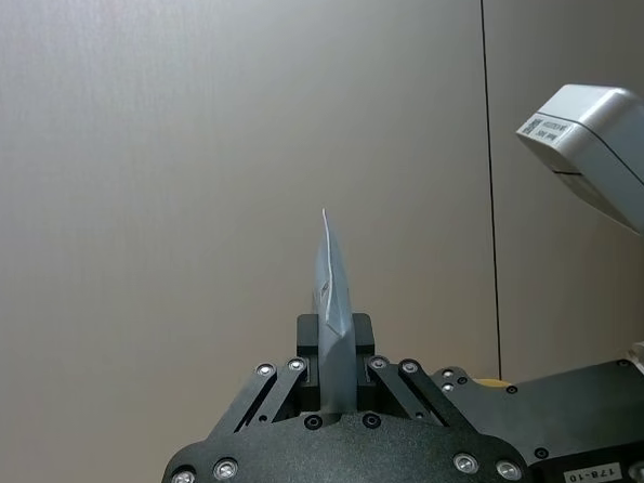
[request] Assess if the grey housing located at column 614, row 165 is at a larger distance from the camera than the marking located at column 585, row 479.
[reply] No.
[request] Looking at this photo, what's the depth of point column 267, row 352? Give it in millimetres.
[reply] 451
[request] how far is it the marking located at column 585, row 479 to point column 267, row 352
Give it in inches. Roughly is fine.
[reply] 13
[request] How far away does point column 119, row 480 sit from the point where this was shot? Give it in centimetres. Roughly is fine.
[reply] 38
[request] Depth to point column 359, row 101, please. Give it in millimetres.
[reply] 507
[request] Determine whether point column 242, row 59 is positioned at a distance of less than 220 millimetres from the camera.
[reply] No.
